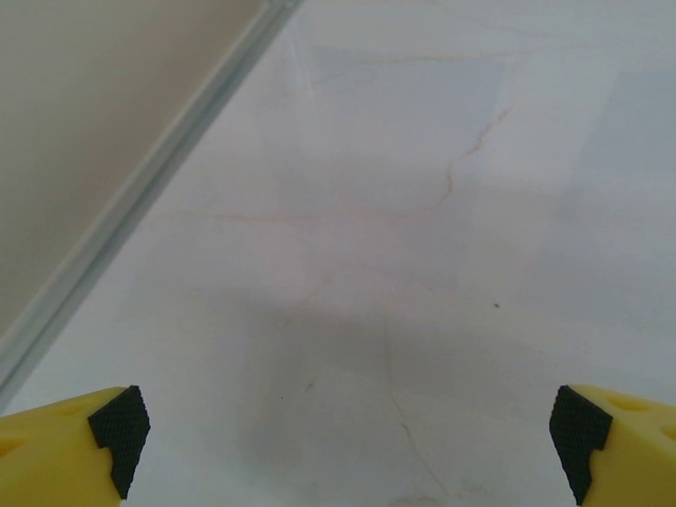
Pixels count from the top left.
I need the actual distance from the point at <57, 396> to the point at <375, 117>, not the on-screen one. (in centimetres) ~24.9 centimetres
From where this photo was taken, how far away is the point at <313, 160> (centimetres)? ~27.3 centimetres
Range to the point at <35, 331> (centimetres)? ~23.8 centimetres
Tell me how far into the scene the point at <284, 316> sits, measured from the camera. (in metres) ~0.214 metres
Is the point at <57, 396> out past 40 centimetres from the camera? no
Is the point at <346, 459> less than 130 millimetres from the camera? no
